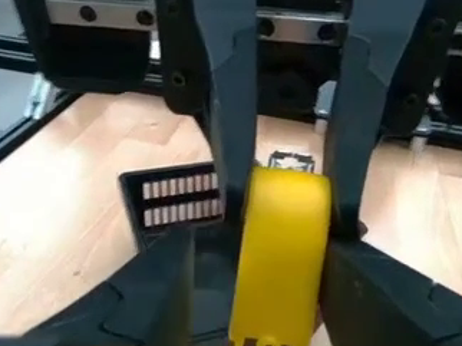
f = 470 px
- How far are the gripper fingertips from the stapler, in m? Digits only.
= 0.013
